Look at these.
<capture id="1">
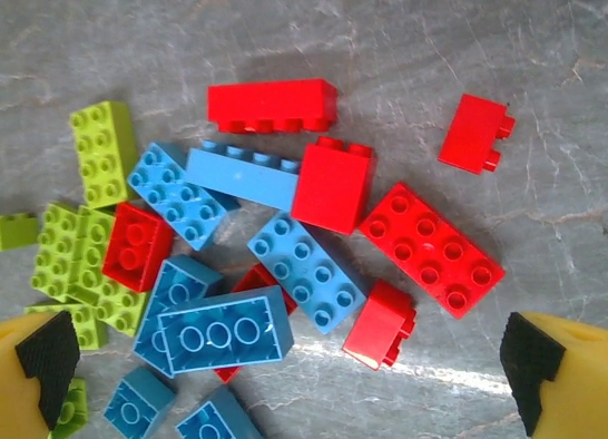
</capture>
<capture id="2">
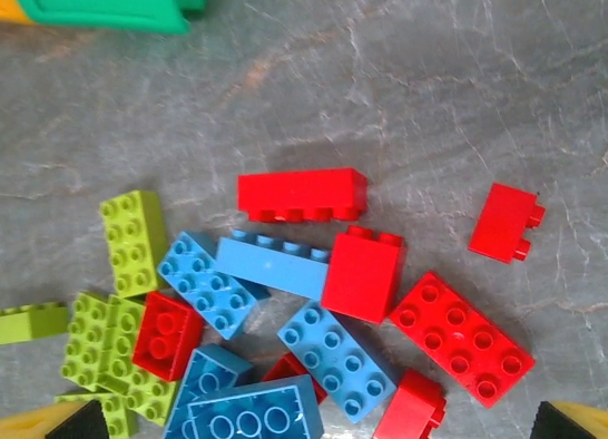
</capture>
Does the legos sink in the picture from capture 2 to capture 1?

no

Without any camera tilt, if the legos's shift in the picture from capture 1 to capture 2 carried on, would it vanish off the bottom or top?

bottom

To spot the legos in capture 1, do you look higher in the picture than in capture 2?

yes

